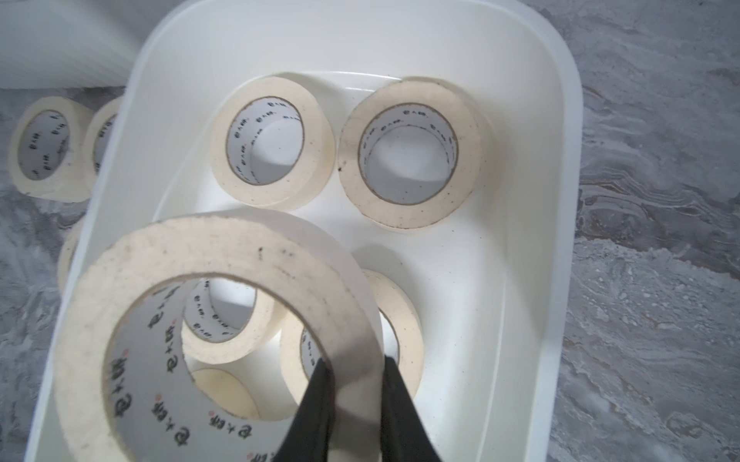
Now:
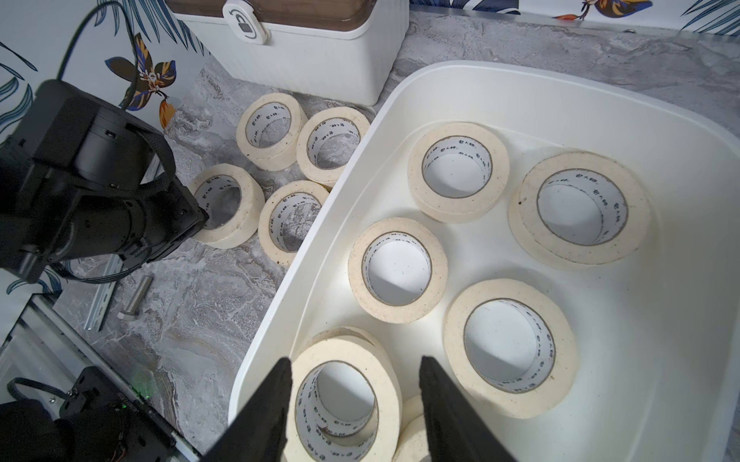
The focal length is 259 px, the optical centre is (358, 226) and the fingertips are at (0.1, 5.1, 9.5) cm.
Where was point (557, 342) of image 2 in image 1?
[399, 333]
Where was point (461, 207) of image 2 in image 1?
[276, 194]
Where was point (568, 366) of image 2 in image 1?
[414, 359]
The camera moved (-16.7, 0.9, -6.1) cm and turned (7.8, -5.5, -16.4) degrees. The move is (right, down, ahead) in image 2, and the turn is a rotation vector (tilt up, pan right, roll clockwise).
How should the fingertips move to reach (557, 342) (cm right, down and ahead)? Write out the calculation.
In image 1: (399, 333)
Lens distortion: small
Corrected for the turn = (399, 333) rotated by (-7.8, 5.5, 16.4) degrees = (388, 390)
Disparity in x = 388 − 557 = -169 px
Pixels from centre = 388 − 358 = 30 px
Depth = (focal length × move right − pixels from centre × move ahead) / disparity = (259 × (-16.7) − 30 × (-6.1)) / (-169) = (-4325.3 − (-183)) / (-169) = -4142.3 / (-169) = 24.5 cm
Right of the camera ≈ 18.9 cm
Down from the camera ≈ 10.3 cm
From the fingertips = (right, down, depth) − fingertips = (18.9, 10.3, 24.5) − (0.1, 5.1, 9.5) = (18.8, 5.2, 15.0) cm
Between the fingers? no
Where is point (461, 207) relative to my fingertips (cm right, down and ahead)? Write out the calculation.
In image 1: (276, 194)
Lens distortion: small
Corrected for the turn = (276, 194) rotated by (-7.8, 5.5, 16.4) degrees = (310, 212)
Disparity in x = 310 − 461 = -151 px
Pixels from centre = 310 − 358 = -48 px
Depth = (focal length × move right − pixels from centre × move ahead) / disparity = (259 × (-16.7) − (-48) × (-6.1)) / (-151) = (-4325.3 − 292.8) / (-151) = -4618.1 / (-151) = 30.6 cm
Right of the camera ≈ 12.2 cm
Down from the camera ≈ -2.0 cm
From the fingertips = (right, down, depth) − fingertips = (12.2, -2.0, 30.6) − (0.1, 5.1, 9.5) = (12.1, -7.1, 21.1) cm
Between the fingers? no
